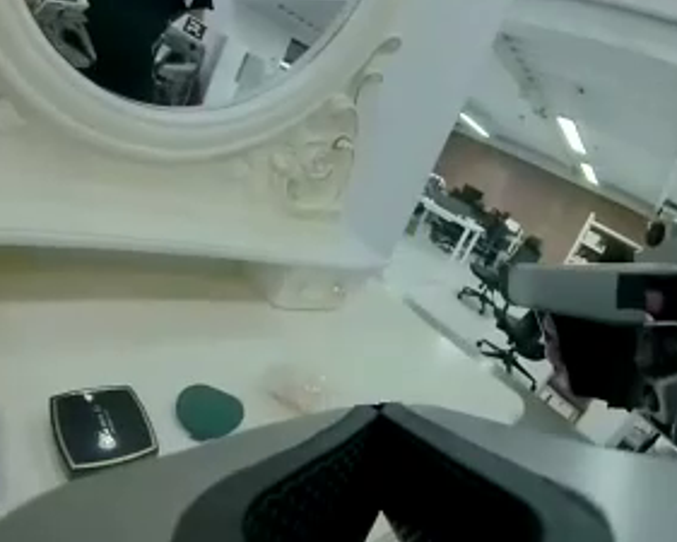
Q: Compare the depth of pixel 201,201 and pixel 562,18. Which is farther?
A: Pixel 562,18.
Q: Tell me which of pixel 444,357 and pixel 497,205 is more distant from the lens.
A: Pixel 497,205.
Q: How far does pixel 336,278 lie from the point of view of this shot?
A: 0.526 metres.
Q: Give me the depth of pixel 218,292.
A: 0.472 metres.
